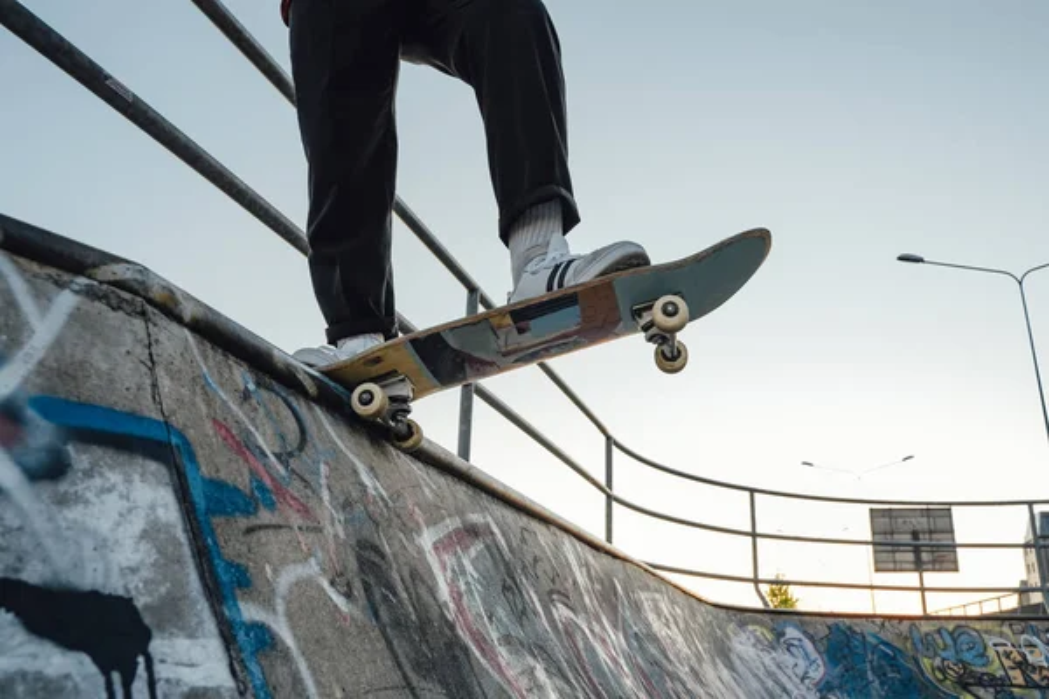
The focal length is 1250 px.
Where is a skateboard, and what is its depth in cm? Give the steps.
Pixel: (549, 331)
Edge pixels: (354, 394), (763, 261)
Apparent span = √((763 - 354)² + (394 - 261)²) = 430 px
Actual span ≈ 73.9 cm
Distance = focal length × actual span / apparent span = 1250 × 73.9 / 430 = 214.8 cm
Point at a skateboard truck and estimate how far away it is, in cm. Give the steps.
Pixel: (665, 331)
Edge pixels: (659, 297), (673, 373)
Apparent span = √((673 - 659)² + (373 - 297)²) = 77 px
Actual span ≈ 12.9 cm
Distance = focal length × actual span / apparent span = 1250 × 12.9 / 77 = 209.4 cm
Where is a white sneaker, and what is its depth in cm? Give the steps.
Pixel: (574, 268)
Edge pixels: (507, 294), (644, 249)
Apparent span = √((644 - 507)² + (294 - 249)²) = 144 px
Actual span ≈ 24.2 cm
Distance = focal length × actual span / apparent span = 1250 × 24.2 / 144 = 210.1 cm
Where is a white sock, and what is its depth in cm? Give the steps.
Pixel: (534, 235)
Edge pixels: (511, 273), (556, 200)
Apparent span = √((556 - 511)² + (273 - 200)²) = 86 px
Actual span ≈ 15.1 cm
Distance = focal length × actual span / apparent span = 1250 × 15.1 / 86 = 219.5 cm
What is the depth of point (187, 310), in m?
1.706
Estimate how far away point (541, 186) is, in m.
2.167
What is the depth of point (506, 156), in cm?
219.9
